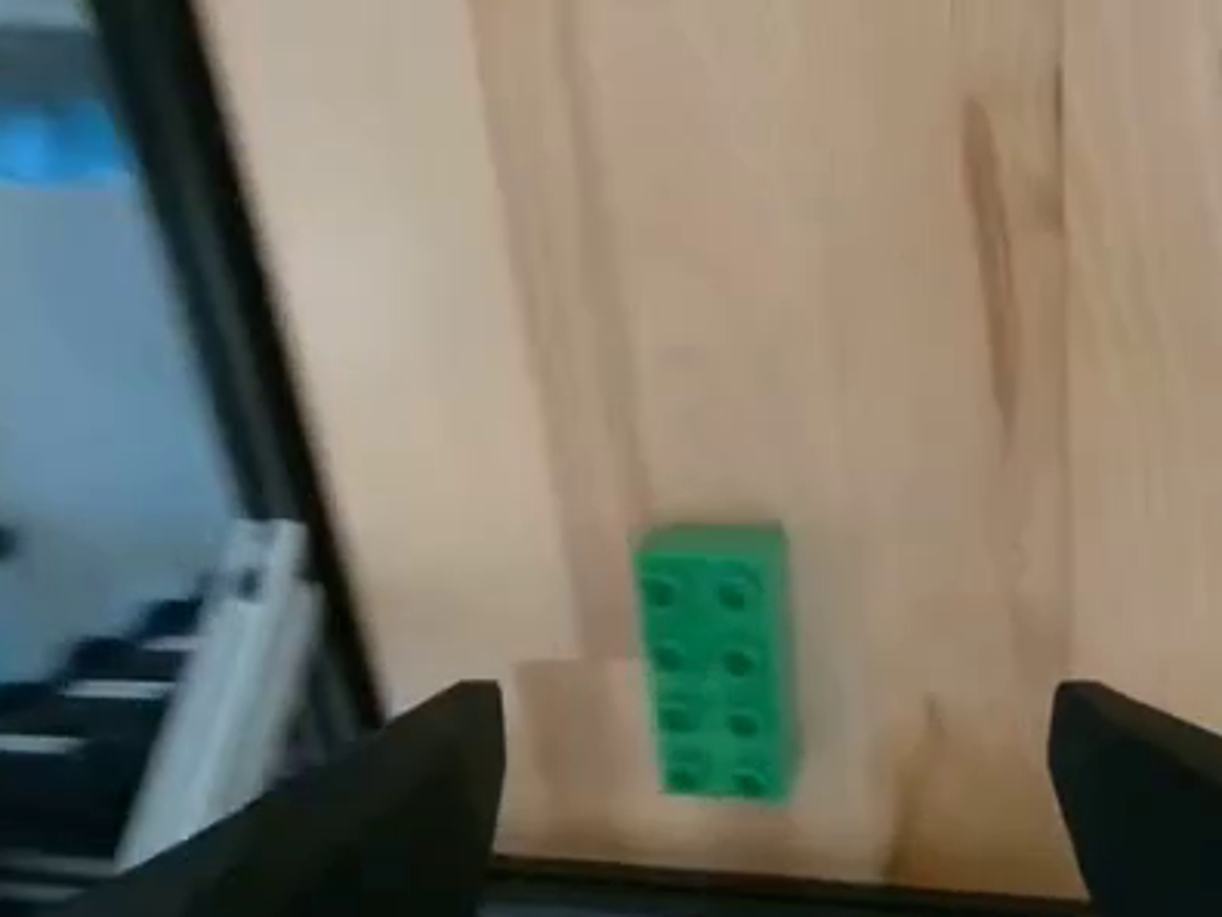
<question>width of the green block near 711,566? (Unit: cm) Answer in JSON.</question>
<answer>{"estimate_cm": 3.2}</answer>
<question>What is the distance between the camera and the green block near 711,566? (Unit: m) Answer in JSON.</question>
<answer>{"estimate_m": 0.215}</answer>
